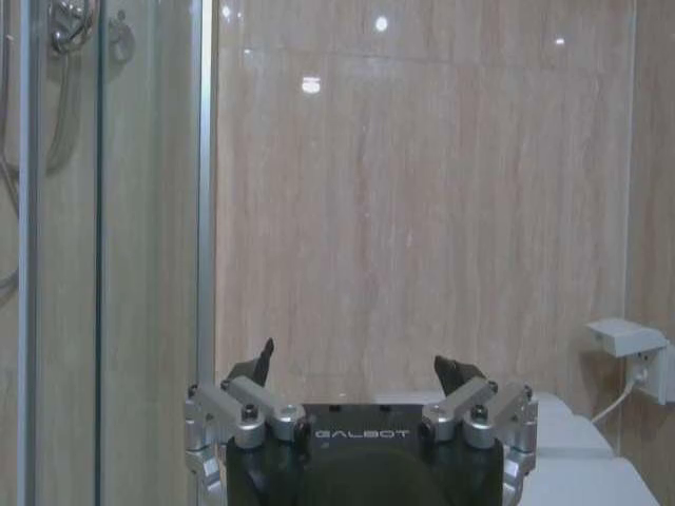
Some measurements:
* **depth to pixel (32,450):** 397 mm
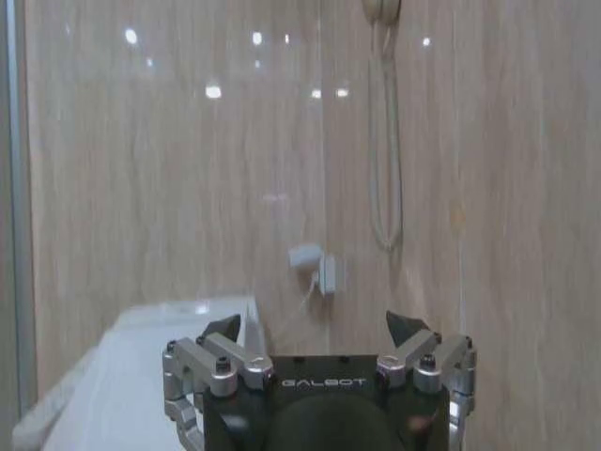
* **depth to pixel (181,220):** 1127 mm
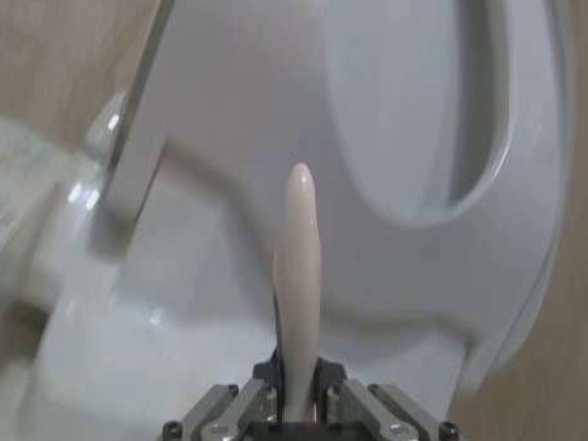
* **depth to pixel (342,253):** 333 mm
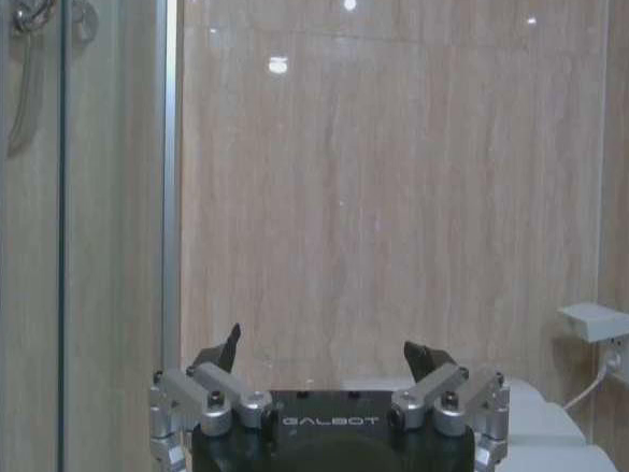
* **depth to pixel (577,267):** 939 mm
